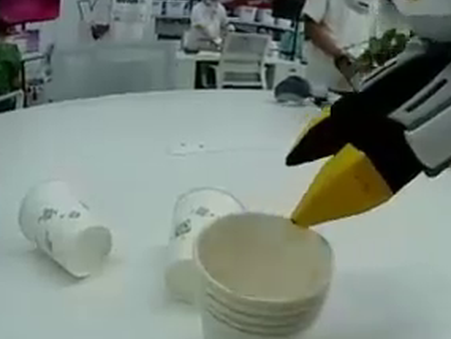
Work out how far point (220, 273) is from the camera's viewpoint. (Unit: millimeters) The distance from the camera to point (220, 273) is 178 millimeters.
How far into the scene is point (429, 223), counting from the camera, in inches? Seen from the camera, point (429, 223) lies at a depth of 16.6 inches.
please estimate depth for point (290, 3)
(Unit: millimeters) Point (290, 3) has a depth from the camera of 3616 millimeters.
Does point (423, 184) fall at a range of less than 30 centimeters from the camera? Nope
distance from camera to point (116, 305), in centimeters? The camera is separated from point (116, 305) by 25.6 centimeters.
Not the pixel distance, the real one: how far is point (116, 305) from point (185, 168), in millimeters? The actual distance between point (116, 305) and point (185, 168) is close to 285 millimeters.
